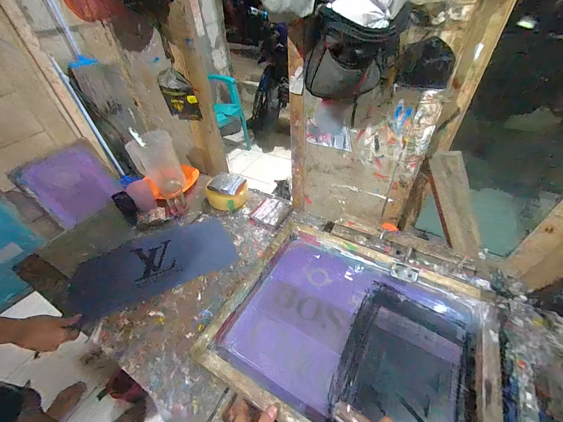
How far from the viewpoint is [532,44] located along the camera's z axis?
564 mm

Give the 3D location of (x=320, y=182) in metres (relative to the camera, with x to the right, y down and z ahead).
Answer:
(0.134, -0.097, 0.869)

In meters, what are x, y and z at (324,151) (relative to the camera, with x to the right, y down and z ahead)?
(0.133, -0.187, 0.787)

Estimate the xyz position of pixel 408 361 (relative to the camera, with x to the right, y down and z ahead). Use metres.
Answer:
(0.272, 0.323, 0.539)

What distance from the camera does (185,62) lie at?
2.774 ft

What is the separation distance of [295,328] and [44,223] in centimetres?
170.1

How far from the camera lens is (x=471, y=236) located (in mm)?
711

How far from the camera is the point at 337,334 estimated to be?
0.578m

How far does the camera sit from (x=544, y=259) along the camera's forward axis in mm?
717

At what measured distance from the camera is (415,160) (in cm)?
66.3

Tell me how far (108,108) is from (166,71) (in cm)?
117.5

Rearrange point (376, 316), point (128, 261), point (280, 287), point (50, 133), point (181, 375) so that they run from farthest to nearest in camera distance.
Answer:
point (50, 133) > point (128, 261) > point (280, 287) > point (376, 316) > point (181, 375)

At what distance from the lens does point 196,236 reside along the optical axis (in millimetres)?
823

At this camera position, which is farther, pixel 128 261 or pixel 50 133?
pixel 50 133

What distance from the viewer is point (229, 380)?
48.7 cm

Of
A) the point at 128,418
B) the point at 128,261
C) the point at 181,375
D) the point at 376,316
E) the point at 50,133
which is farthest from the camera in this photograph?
the point at 50,133

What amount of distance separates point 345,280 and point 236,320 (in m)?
0.300

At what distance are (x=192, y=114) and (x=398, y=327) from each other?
0.950 meters

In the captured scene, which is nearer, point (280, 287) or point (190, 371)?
point (190, 371)

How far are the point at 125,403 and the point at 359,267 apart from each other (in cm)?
106.0

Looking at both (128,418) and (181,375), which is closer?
(181,375)

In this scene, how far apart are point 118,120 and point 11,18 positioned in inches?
25.04

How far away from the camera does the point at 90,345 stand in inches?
23.67
